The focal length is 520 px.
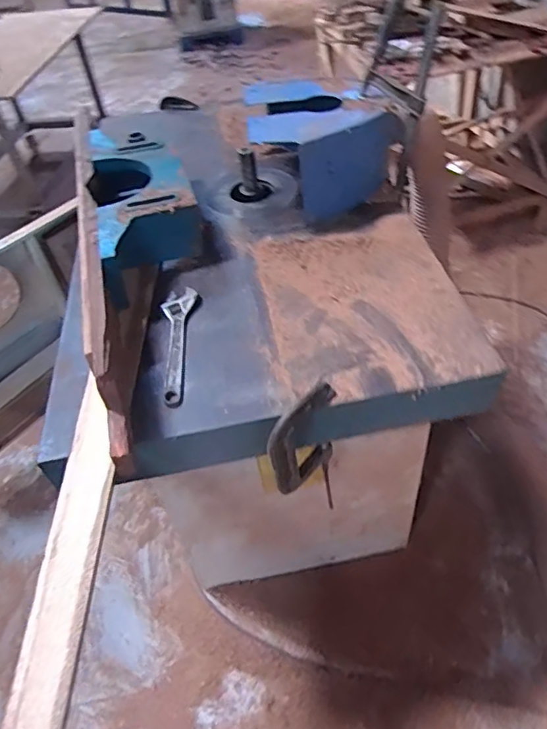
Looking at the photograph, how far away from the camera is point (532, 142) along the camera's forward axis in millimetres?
1966

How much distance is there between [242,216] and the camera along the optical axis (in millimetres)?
1054

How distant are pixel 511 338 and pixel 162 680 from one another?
1.418 meters

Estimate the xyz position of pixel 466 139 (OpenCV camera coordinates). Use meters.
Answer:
(0.978, -1.143, 2.497)

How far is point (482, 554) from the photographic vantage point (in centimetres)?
139.4

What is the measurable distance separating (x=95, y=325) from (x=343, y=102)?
0.659 meters

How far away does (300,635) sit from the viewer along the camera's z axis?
132.1 centimetres

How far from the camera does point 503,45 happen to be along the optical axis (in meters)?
1.609

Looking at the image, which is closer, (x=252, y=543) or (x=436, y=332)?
(x=436, y=332)

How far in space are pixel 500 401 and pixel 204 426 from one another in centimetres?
123.0

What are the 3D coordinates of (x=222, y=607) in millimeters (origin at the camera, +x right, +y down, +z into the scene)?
(-118, 563, 1352)

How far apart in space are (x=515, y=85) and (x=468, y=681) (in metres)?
2.228

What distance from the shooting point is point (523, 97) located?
2.175 m

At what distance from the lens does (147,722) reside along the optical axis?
1.228 m

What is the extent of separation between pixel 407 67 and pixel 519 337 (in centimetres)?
98.3

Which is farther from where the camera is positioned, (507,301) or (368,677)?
(507,301)

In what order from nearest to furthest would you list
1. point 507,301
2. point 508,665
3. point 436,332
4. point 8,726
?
point 8,726 < point 436,332 < point 508,665 < point 507,301

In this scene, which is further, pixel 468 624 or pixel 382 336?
pixel 468 624

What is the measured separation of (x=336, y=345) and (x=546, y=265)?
1.554m

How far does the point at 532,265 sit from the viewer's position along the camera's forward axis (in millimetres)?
1992

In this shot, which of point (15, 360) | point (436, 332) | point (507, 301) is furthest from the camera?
point (507, 301)

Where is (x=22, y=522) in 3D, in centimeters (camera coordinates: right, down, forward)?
(-67.6, 41.2, 151.2)

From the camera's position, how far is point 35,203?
7.563 ft
